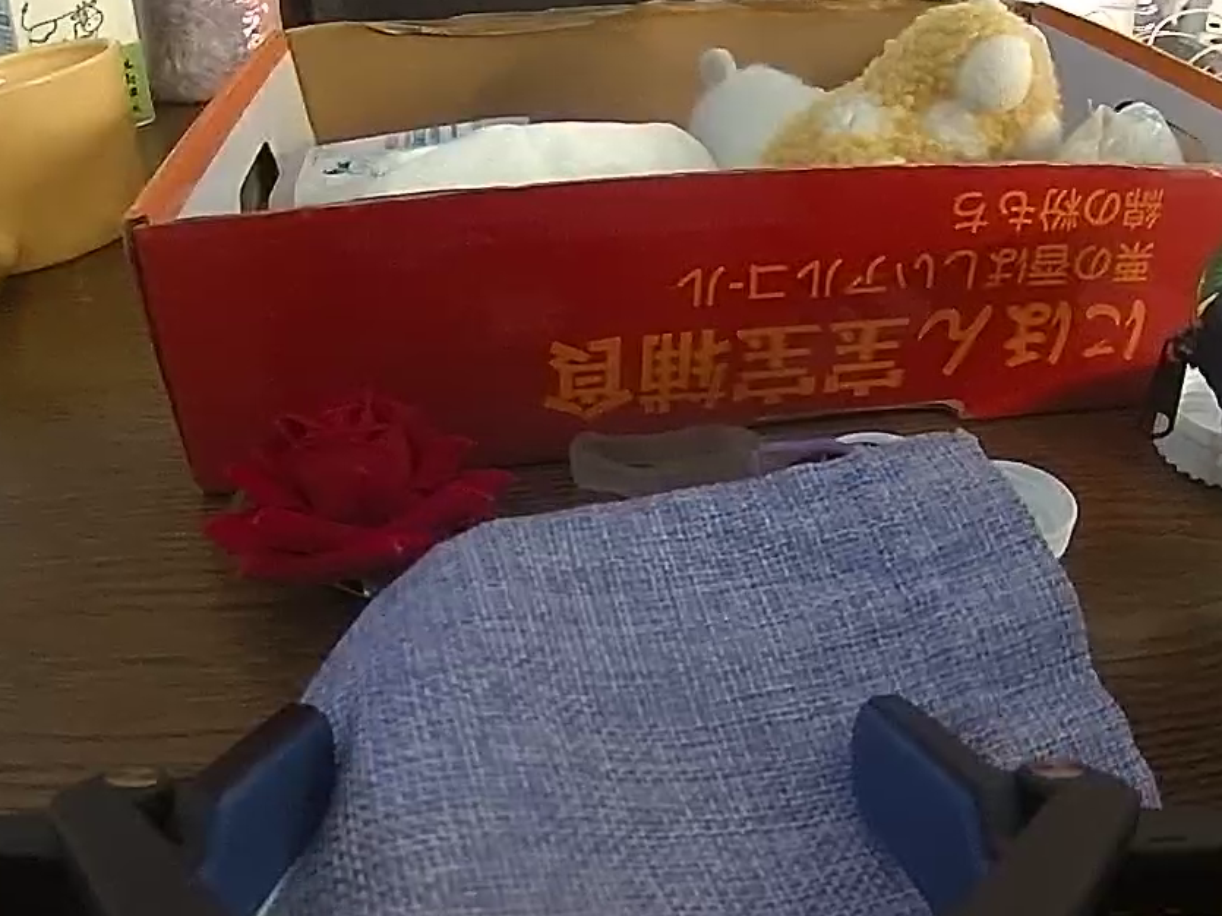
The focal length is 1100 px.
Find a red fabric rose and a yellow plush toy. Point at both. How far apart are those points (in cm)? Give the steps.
Red fabric rose: at (347, 487), depth ≈ 20.4 cm
Yellow plush toy: at (925, 85), depth ≈ 28.4 cm
Offset in the image plane ≈ 17.7 cm
Depth offset = 28.4 − 20.4 = 8.0 cm
Distance = √(offset in the image plane² + depth offset²) = √(17.7² + 8.0²) = 19.4 cm
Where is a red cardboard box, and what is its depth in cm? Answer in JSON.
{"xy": [750, 312], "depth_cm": 23.9}
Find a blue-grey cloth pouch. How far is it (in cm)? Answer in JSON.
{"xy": [706, 634], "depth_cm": 16.3}
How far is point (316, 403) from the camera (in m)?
0.239
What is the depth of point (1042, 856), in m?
0.081
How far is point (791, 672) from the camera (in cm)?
15.7
